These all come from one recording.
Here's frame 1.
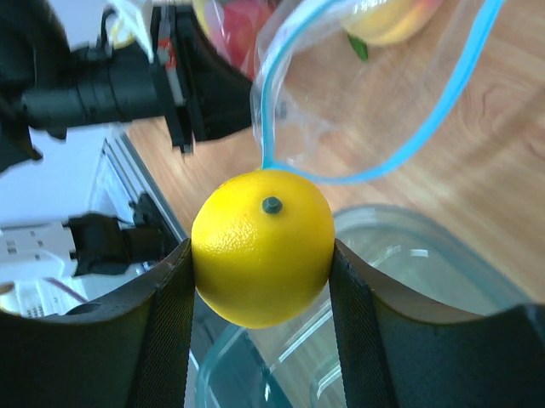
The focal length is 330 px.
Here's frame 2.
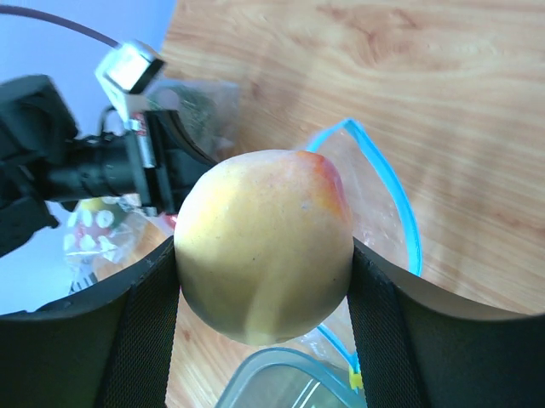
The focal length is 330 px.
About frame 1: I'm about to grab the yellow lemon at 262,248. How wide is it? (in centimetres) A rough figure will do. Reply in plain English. The yellow lemon at 262,248 has a width of 5 centimetres.
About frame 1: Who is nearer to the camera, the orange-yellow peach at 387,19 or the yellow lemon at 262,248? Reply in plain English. Of the two, the orange-yellow peach at 387,19 and the yellow lemon at 262,248, the one nearest the camera is the yellow lemon.
